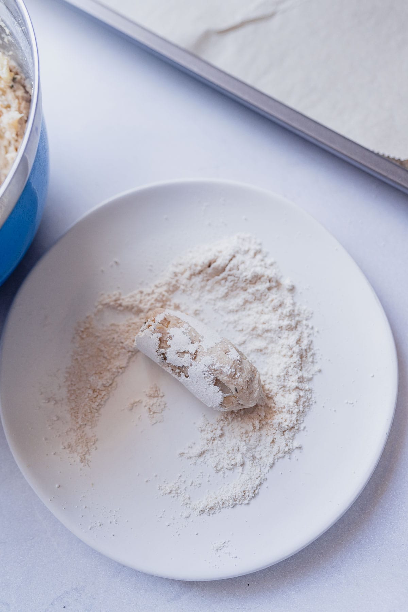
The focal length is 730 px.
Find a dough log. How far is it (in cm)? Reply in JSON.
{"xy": [201, 361], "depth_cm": 39.6}
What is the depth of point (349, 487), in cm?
40.4
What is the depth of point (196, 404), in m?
0.417
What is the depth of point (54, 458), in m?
0.408
